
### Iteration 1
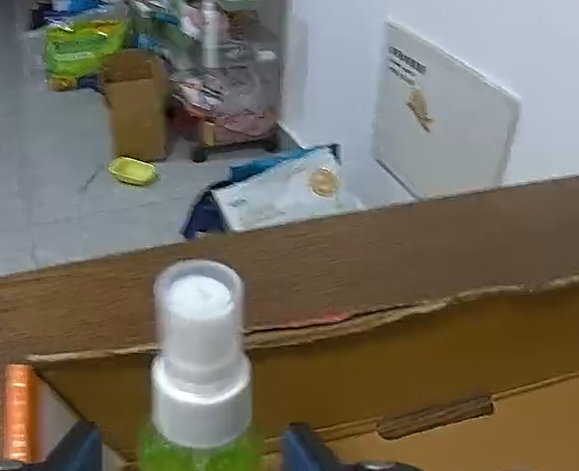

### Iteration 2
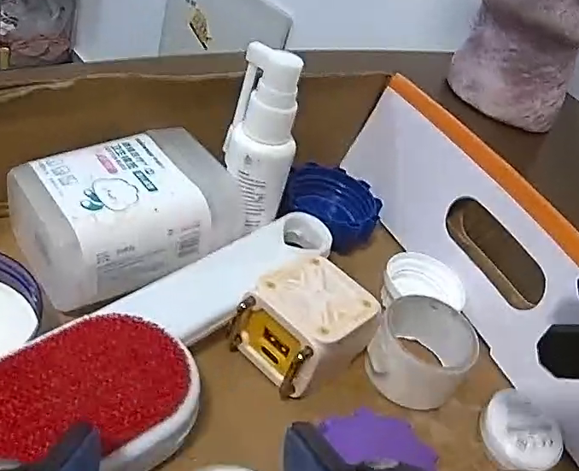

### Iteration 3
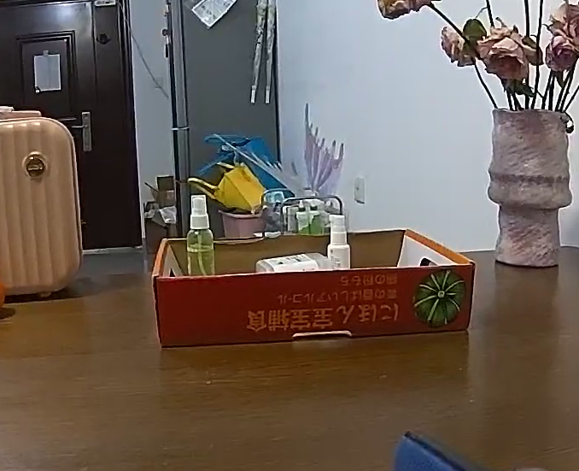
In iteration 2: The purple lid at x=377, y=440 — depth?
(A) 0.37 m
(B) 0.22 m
(B) 0.22 m

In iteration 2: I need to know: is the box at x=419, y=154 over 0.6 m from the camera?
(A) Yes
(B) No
(B) No

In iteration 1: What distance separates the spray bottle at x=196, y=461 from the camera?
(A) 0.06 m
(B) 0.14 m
(B) 0.14 m

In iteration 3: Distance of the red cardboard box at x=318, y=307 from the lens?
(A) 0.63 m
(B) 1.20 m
(A) 0.63 m

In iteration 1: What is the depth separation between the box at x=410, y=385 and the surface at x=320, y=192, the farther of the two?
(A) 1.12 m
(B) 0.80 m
(A) 1.12 m

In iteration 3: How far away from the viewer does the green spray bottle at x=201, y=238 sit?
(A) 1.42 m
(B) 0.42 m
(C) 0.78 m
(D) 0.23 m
(C) 0.78 m

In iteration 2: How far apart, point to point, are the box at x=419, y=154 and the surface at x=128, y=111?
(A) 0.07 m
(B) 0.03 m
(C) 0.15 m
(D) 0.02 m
(C) 0.15 m

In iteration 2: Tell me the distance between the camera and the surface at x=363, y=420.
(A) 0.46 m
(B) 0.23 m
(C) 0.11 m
(B) 0.23 m

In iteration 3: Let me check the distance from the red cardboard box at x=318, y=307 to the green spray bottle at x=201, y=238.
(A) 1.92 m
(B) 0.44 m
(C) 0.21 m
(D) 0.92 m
(C) 0.21 m

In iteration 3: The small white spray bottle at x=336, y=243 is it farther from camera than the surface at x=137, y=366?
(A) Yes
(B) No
(A) Yes

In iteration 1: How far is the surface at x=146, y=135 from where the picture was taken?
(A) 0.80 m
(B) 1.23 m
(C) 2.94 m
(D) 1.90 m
(D) 1.90 m

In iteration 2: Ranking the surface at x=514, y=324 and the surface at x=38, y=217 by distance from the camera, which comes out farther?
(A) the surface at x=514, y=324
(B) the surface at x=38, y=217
(A) the surface at x=514, y=324

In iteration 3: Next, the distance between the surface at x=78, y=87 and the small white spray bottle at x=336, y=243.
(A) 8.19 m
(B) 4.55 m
(B) 4.55 m

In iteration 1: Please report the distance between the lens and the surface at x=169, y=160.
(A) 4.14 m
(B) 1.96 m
(B) 1.96 m

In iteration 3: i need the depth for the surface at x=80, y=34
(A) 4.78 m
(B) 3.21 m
(A) 4.78 m

